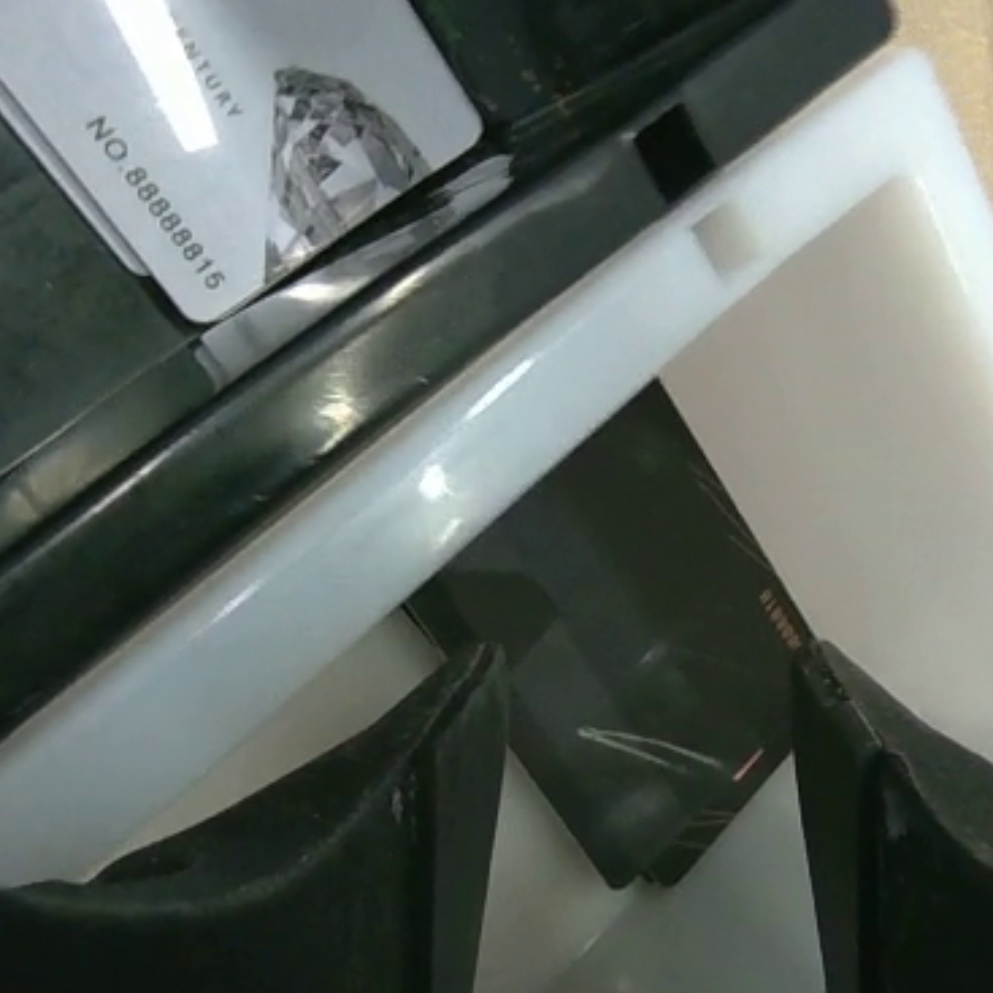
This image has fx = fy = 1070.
**Question:** To slide the dark card at (653, 702) away from the centre of the photo, which side of it should you push on, left or right?
**Answer:** left

**Question:** A sideways reach starts at the dark card at (653, 702) and ends at the white VIP card at (234, 131). Which image direction is that, left or right?
**Answer:** left

**Question:** From the camera's view, if the gripper moved a little leftward, would the space between it and the white VIP card at (234, 131) get smaller or larger?
**Answer:** smaller

